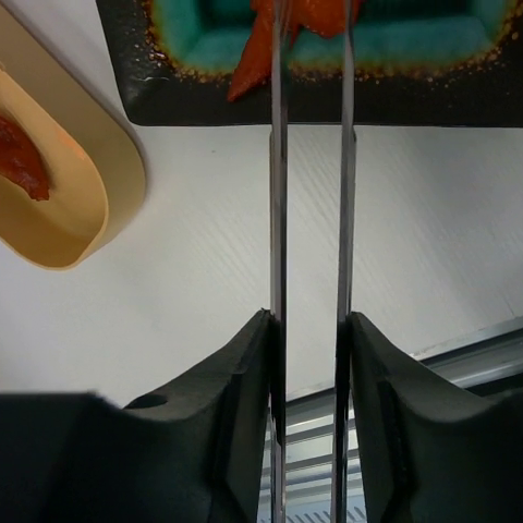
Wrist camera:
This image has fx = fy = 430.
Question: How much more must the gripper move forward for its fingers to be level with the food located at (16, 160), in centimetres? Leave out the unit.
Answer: 13.5

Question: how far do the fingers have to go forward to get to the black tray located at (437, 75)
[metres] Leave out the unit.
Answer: 0.093

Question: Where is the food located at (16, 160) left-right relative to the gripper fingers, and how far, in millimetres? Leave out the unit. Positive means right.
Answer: -180

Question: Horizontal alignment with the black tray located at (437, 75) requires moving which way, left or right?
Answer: right

